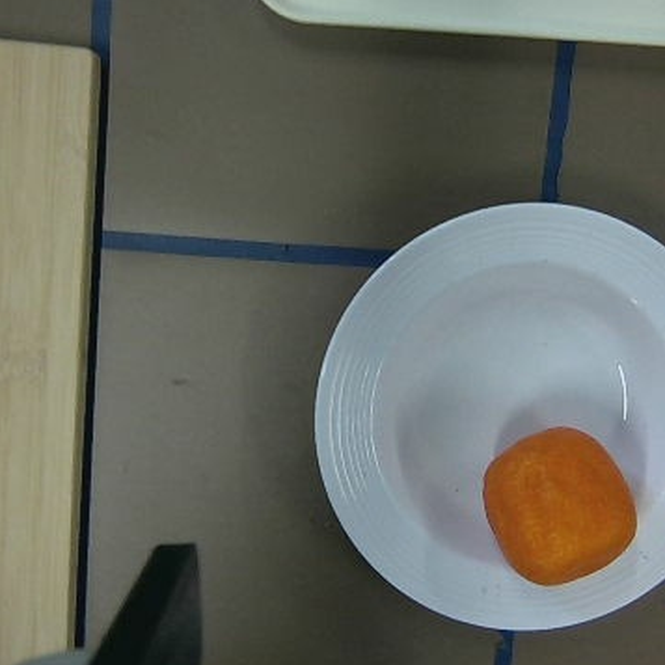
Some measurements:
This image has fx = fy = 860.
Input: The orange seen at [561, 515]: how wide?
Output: 6.9 cm
